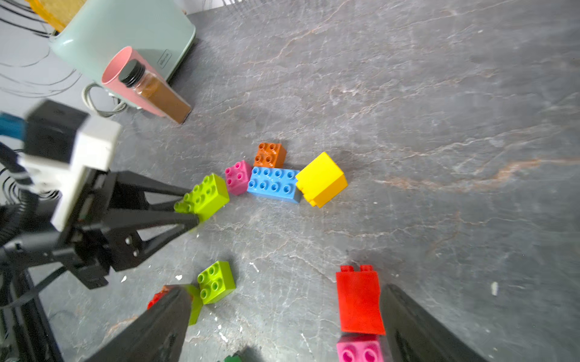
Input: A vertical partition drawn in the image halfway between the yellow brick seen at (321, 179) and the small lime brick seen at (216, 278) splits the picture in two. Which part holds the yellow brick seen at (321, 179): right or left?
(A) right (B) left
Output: (A) right
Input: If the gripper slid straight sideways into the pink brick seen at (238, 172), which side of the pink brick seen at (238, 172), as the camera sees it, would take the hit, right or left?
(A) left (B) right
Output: (B) right
